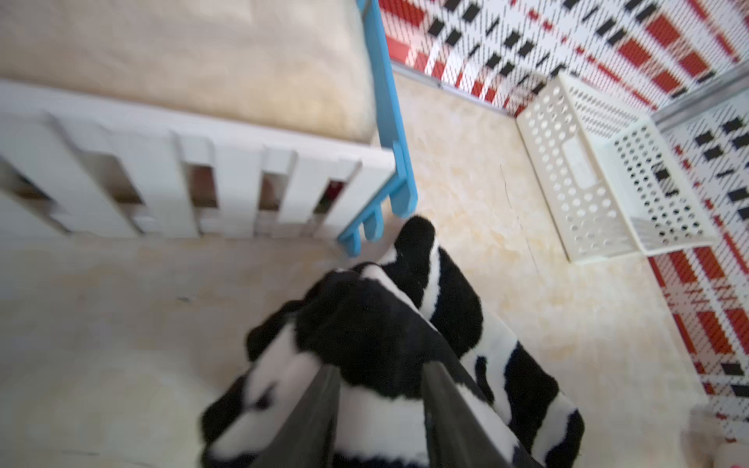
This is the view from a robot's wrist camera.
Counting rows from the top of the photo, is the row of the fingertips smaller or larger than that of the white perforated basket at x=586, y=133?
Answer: larger
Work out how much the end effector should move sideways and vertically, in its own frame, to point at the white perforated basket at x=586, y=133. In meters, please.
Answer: 0.269m to the right, then 0.040m up
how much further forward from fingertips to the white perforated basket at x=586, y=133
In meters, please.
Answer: 0.292m
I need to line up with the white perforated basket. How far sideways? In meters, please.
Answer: 0.269m to the right
